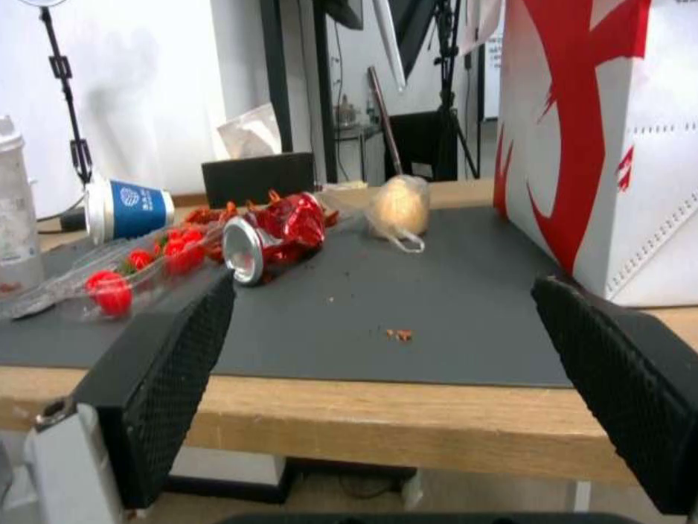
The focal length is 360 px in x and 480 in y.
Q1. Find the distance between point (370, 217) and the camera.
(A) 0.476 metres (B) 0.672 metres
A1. A

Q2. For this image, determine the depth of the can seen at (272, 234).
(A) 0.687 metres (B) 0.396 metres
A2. B

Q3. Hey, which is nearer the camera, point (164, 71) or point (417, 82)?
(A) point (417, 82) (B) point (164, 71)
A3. B

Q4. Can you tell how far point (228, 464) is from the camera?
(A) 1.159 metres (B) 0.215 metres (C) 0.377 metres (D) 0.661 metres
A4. A

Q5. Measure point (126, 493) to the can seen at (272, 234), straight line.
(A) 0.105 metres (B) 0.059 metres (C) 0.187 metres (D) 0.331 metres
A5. D

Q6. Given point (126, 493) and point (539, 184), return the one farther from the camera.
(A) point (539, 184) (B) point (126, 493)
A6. A

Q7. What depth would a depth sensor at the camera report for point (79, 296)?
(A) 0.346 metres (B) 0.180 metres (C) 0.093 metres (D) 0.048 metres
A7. A

